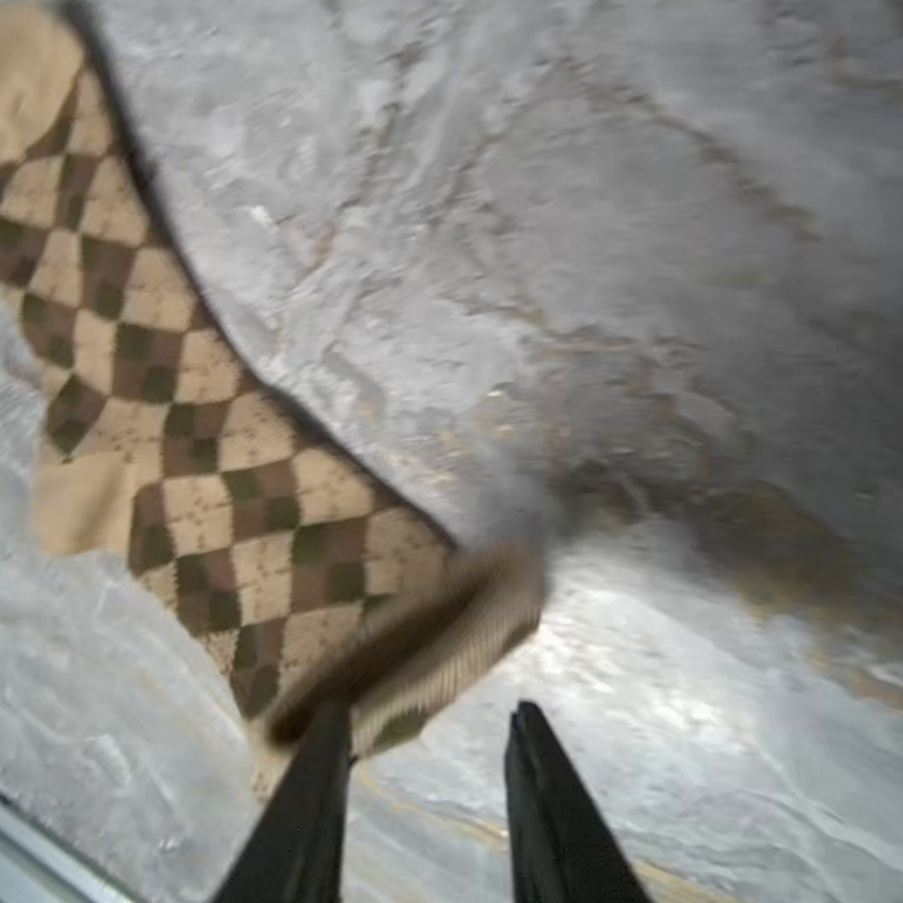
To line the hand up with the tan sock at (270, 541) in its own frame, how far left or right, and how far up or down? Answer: Left: 54 millimetres; down: 29 millimetres.
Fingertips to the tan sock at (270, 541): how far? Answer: Approx. 105 millimetres.
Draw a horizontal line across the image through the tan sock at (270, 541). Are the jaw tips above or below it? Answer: Below.
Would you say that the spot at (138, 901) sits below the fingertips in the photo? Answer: Yes.
